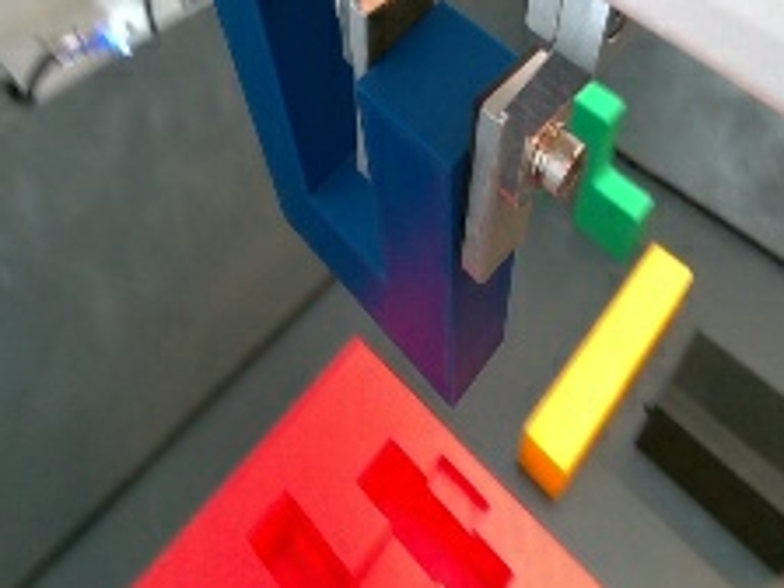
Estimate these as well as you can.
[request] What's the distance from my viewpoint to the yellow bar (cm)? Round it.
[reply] 41
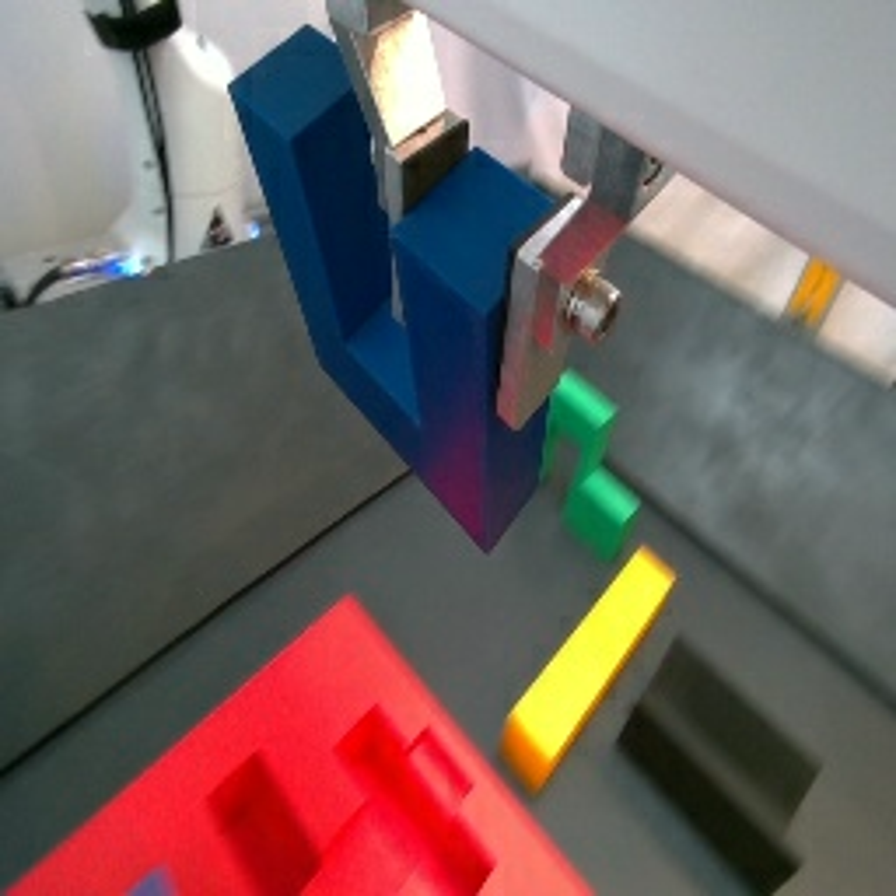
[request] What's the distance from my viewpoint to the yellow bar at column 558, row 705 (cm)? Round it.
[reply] 40
